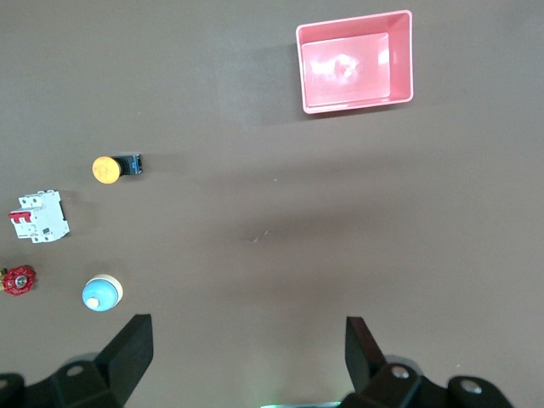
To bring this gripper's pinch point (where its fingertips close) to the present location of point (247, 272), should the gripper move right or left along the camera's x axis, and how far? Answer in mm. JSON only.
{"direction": "left", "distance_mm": 36}

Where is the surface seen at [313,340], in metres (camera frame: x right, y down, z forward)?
(0.073, 0.253, 0.614)

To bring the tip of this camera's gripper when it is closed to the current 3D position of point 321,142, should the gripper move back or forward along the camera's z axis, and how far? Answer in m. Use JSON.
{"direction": "forward", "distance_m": 0.353}

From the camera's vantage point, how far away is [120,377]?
11.8 centimetres

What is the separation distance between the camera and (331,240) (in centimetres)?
55.9

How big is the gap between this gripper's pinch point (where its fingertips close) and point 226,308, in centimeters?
46.3

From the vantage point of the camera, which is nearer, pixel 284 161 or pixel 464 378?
pixel 464 378

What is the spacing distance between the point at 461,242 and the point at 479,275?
74 millimetres

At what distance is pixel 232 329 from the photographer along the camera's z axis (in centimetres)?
61.3

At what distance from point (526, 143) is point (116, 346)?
24.09 inches

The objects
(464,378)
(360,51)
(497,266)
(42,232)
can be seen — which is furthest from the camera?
(497,266)

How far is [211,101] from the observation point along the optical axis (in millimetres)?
505

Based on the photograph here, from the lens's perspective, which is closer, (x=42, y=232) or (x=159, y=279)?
(x=42, y=232)

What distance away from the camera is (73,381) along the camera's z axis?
0.329ft

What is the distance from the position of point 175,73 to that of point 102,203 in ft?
0.818

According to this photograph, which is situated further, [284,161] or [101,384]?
[284,161]

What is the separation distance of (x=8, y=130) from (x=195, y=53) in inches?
13.09

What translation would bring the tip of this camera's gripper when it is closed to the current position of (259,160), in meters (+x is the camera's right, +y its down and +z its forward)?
(-0.012, -0.132, 0.363)

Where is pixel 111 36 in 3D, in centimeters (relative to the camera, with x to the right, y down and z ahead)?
(-24.2, -25.1, 48.5)

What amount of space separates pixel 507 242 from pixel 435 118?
250 millimetres

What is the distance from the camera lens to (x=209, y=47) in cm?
48.4

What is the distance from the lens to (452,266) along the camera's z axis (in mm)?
565

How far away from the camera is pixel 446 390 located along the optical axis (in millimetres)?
101

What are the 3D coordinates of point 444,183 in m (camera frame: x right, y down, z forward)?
(0.274, -0.036, 0.527)

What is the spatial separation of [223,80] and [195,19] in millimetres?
92

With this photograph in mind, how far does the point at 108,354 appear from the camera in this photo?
0.116 m

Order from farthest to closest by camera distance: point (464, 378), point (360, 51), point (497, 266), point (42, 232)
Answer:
point (497, 266), point (42, 232), point (360, 51), point (464, 378)
